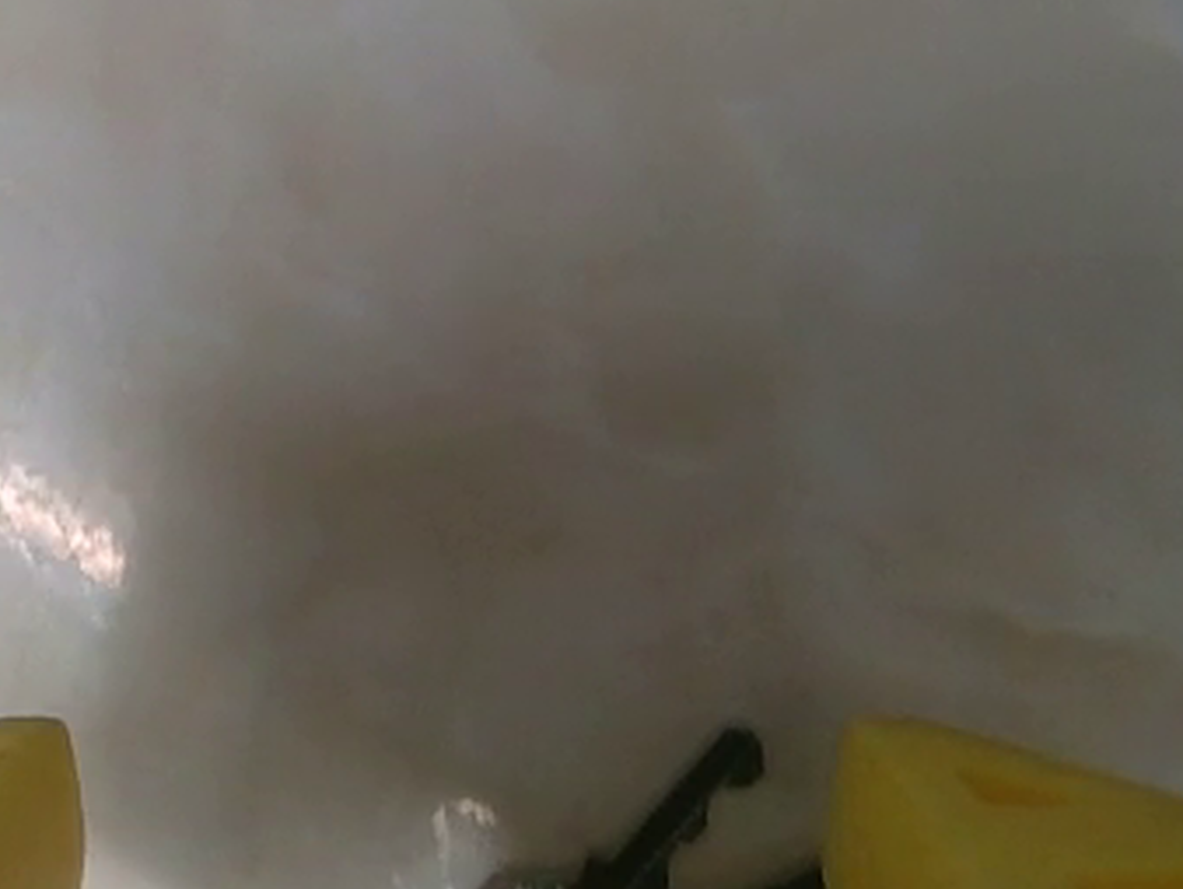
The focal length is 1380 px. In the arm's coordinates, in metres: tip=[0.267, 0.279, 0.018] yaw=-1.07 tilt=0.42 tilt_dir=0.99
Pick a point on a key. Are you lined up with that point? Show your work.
Key: pixel (684, 820)
Spot straight below the gripper: (478, 732)
Gap right in the image ≈ 0.015 m
Gap up in the image ≈ -0.005 m
Image right, in the arm's axes = (cos(yaw), sin(yaw)) = (cos(-1.07), sin(-1.07)) = (0.480, -0.877)
Image up, in the arm's axes = (-sin(yaw), cos(yaw)) = (0.877, 0.480)
Move = gap right · image right + gap up · image up = 0.015 · (0.480, -0.877) + (-0.005) · (0.877, 0.480) = (0.003, -0.016) m
New position = tip + move = (0.267, 0.279) + (0.003, -0.016) = (0.270, 0.263) m
Distance to move = √(0.003² + (-0.016)²) = 0.016 m
Lined up (within 0.02 m)? 0.016 < 0.02, so yes
